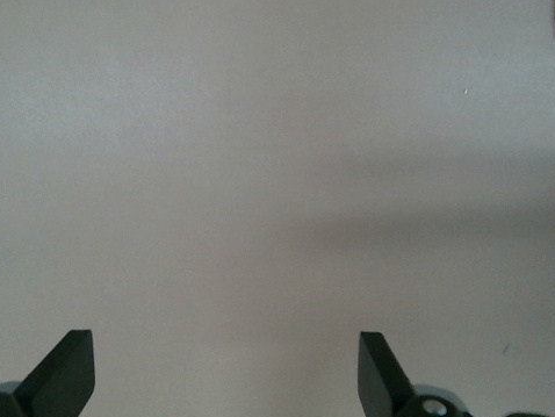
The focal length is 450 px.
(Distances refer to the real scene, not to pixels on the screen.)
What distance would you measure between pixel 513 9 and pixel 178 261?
0.565 meters

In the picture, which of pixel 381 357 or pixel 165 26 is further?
pixel 165 26

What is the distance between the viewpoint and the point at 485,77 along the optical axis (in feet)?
1.999

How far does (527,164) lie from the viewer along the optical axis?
634 mm

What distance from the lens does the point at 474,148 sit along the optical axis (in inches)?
24.64

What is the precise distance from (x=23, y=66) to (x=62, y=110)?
76 mm

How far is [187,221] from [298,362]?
10.39 inches

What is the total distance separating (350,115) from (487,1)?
0.232 m

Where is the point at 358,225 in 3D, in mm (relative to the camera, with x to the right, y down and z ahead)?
(112, 24, 636)

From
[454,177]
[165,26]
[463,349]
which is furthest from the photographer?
[463,349]

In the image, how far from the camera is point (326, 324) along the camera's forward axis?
2.165ft

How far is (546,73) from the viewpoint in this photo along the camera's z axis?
613 mm

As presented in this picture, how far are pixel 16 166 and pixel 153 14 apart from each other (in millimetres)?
279

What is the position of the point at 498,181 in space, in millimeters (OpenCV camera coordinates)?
(306, -37, 637)

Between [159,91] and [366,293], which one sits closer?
[159,91]

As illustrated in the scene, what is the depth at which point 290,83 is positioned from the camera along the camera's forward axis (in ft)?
1.953

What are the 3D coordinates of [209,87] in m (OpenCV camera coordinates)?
(-0.091, -0.161, 0.590)

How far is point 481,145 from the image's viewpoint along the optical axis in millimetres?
626

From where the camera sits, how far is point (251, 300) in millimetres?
647

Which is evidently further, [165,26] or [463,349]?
[463,349]

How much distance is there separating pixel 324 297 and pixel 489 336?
0.250m

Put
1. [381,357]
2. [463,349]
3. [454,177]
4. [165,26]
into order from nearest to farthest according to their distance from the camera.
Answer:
[381,357], [165,26], [454,177], [463,349]

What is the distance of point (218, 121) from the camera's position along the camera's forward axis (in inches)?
23.57
